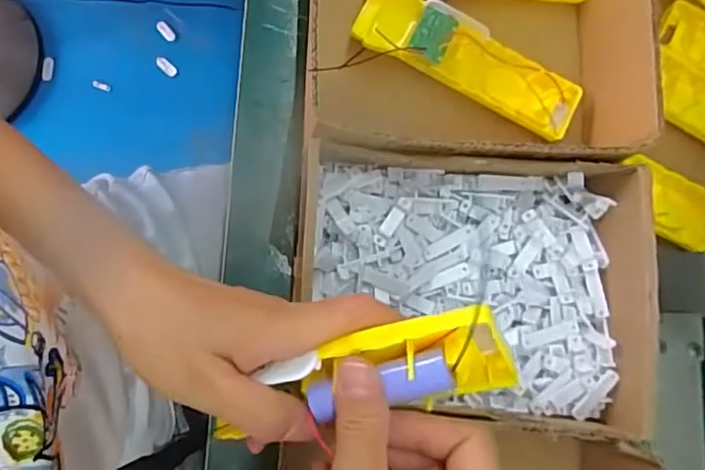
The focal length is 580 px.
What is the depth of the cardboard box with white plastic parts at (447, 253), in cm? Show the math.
Edges: (303, 280), (656, 280)
True size ≈ 22.8 cm
Size in pixels = 656 - 303 = 353 px
Depth = focal length · true size / size in pixels = 580 · 22.8 / 353 = 37.5 cm
